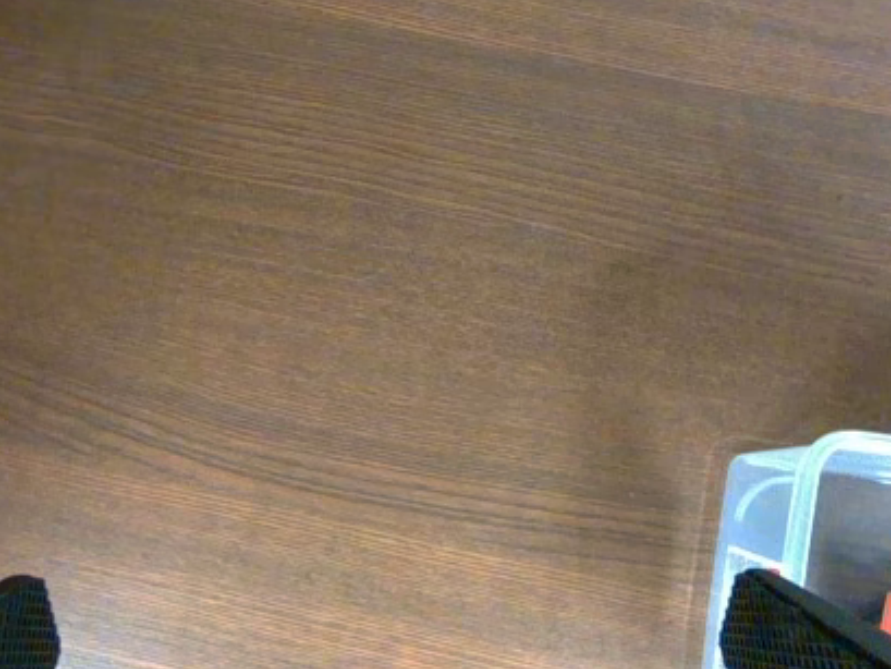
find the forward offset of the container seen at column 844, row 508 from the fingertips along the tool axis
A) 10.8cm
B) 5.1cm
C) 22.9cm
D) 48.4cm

C

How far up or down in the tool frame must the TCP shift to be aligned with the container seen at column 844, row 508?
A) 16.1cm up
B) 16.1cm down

B

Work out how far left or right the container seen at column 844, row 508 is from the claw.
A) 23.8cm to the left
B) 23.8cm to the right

B

